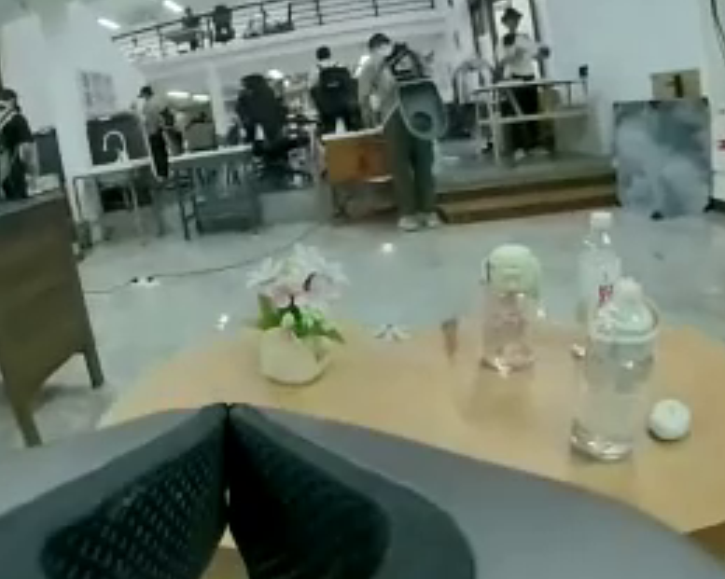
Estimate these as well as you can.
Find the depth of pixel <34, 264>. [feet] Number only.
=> 3.4
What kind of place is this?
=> It is a large indoor workspace with a shiny floor, several tables and an upper level with a railing.
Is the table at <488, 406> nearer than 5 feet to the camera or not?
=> yes
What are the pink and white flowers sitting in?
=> A small pale pot
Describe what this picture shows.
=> A gripper is in front of a light wooden table holding a pot of flowers, clear bottles and a small round white object, with people standing around other tables in a big room behind it.
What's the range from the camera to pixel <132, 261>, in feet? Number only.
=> 10.0
